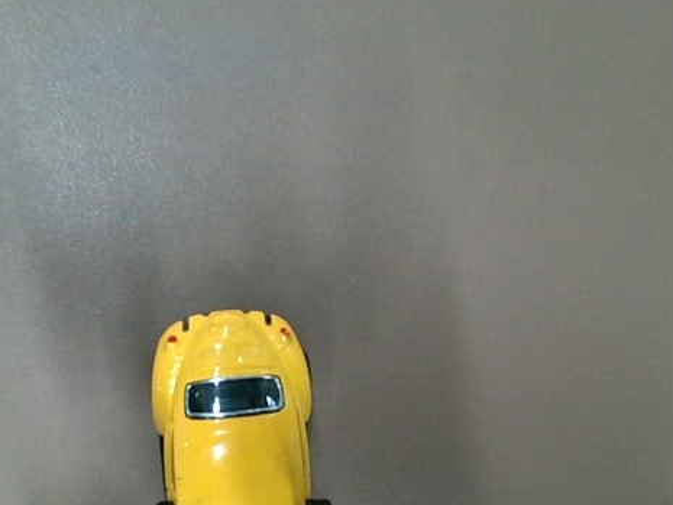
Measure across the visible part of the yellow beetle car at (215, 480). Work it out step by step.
Real size ≈ 4.0 cm
Endpoints: (164, 480), (310, 480)
Size in the image = 310 - 164 = 146 px
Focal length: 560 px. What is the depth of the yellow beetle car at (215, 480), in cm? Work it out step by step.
Distance from the camera = focal length * real size / size in the image = 560 * 4.0 / 146 = 15.3 cm
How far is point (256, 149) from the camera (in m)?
0.177
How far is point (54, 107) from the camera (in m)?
0.167
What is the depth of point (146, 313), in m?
0.178
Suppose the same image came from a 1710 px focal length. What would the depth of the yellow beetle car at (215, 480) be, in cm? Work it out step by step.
Distance from the camera = focal length * real size / size in the image = 1710 * 4.0 / 146 = 46.8 cm
